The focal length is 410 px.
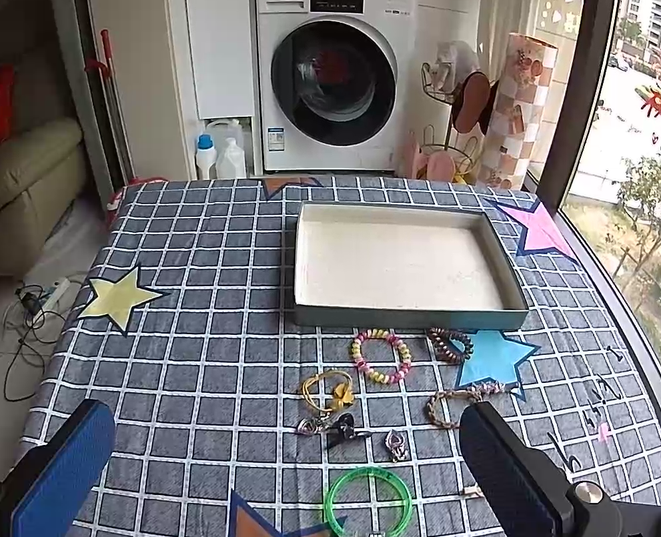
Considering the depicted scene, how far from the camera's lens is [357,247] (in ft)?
1.912

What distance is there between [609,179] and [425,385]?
1.216 m

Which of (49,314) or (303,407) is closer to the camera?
(303,407)

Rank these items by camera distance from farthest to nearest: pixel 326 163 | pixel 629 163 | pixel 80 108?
pixel 326 163, pixel 80 108, pixel 629 163

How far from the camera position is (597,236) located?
1.243 meters

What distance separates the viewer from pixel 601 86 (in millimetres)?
1066

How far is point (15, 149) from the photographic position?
95.9cm

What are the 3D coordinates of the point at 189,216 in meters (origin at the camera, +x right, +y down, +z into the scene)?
(-0.223, -0.085, 0.627)

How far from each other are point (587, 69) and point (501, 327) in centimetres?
111.8

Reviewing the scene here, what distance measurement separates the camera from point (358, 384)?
42.1 cm

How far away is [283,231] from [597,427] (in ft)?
1.657

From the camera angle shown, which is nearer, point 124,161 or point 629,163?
point 629,163

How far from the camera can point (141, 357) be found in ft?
1.391

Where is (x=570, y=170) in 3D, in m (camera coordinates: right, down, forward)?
(0.880, -0.358, 1.286)

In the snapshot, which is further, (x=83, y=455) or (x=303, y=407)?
(x=303, y=407)

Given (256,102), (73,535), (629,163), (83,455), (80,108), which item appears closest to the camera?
(83,455)

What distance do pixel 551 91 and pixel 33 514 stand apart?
5.324ft

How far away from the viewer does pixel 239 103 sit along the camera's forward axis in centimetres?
156.1

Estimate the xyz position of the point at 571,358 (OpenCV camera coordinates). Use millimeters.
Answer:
(313, 110, 455)

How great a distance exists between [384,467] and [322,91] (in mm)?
1404

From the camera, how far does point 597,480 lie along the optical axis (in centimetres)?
33.3

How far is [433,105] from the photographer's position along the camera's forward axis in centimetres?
160.5

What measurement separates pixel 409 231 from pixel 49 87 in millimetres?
1453
